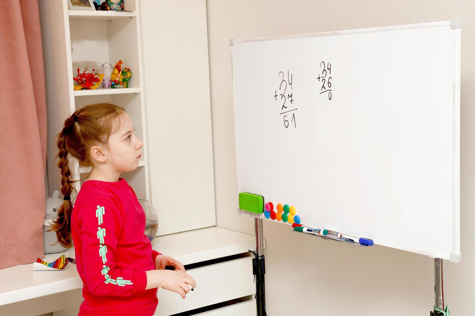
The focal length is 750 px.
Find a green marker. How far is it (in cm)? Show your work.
Position in the image: (311, 231)
Endpoints: (293, 228), (328, 232)
Span in pixels = sqrt((328 - 293)^2 + (232 - 228)^2) = 35 px
Actual span: about 10.5 cm
Depth = focal length * actual span / span in pixels = 750 * 10.5 / 35 = 225.0 cm
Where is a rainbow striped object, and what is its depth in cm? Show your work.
Position in the image: (51, 265)
Endpoints: (33, 266), (67, 262)
Span in pixels = sqrt((67 - 33)^2 + (266 - 262)^2) = 34 px
Actual span: about 12.0 cm
Depth = focal length * actual span / span in pixels = 750 * 12.0 / 34 = 264.7 cm
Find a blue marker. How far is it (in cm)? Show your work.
Position in the image: (355, 239)
Endpoints: (336, 234), (374, 243)
Span in pixels = sqrt((374 - 336)^2 + (243 - 234)^2) = 39 px
Actual span: about 11.2 cm
Depth = focal length * actual span / span in pixels = 750 * 11.2 / 39 = 215.4 cm
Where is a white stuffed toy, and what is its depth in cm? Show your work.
Position in the image: (47, 223)
Endpoints: (50, 253), (53, 192)
Span in pixels = sqrt((53 - 50)^2 + (253 - 192)^2) = 61 px
Actual span: about 23.1 cm
Depth = focal length * actual span / span in pixels = 750 * 23.1 / 61 = 284.0 cm
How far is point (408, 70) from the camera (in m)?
2.035
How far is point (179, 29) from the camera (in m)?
3.070
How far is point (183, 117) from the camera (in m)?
3.102
